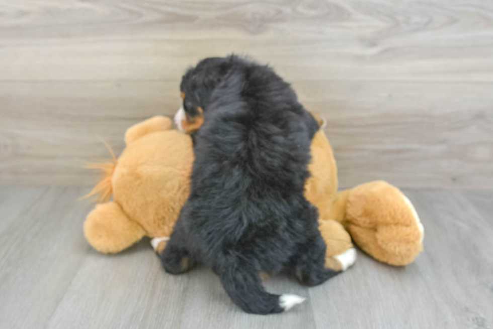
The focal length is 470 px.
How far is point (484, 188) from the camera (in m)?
0.78
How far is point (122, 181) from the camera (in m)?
0.59
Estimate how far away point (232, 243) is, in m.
0.49
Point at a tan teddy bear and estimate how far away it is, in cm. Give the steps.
Position in the image: (167, 192)
Endpoints: (99, 184), (421, 224)
Size in the image = sqrt((421 - 99)^2 + (224 - 184)^2) = 324 px
Actual size: about 41.0 cm
Depth = focal length * actual size / size in the image = 470 * 41.0 / 324 = 59.5 cm
